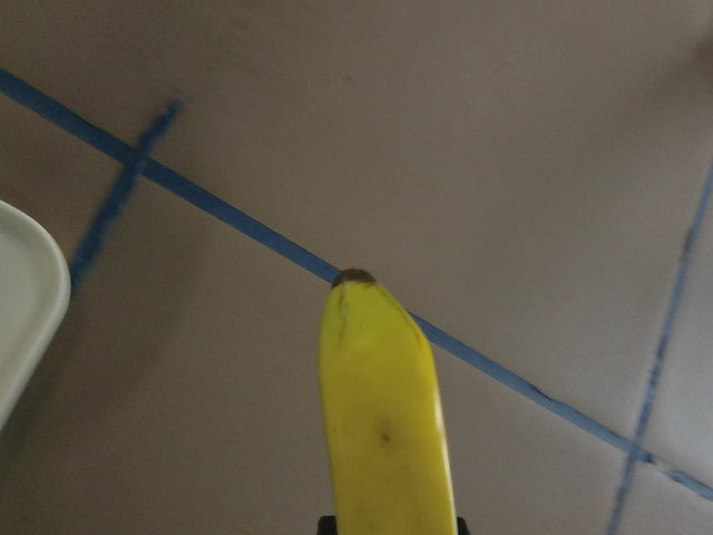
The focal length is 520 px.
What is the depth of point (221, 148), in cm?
28.3
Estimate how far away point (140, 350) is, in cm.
26.5
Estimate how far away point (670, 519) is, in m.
0.428
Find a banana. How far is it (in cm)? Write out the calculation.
Location: (392, 489)
Opposite edges: (324, 411), (439, 397)
Apparent span = √((439 − 324)² + (411 − 397)²) = 116 px
Actual span ≈ 3.0 cm
Distance from the camera = focal length × actual span / apparent span = 520 × 3.0 / 116 = 13.4 cm
